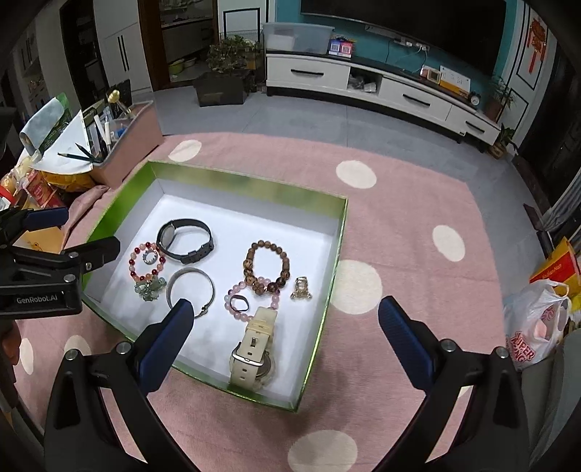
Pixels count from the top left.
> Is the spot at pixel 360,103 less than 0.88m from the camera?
no
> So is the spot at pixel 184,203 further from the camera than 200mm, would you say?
yes
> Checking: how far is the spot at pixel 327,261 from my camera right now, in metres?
0.265
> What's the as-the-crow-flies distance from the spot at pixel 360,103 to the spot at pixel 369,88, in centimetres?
14.6
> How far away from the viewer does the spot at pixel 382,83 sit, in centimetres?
121.7
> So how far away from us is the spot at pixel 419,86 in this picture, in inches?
44.9
